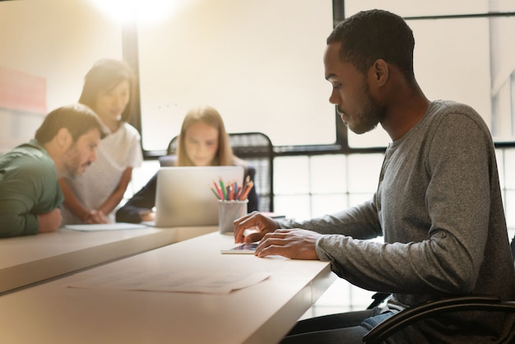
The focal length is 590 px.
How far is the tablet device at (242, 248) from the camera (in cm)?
147.9
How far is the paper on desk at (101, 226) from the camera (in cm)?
218.0
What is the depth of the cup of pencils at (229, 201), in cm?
194.6
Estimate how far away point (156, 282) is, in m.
1.062
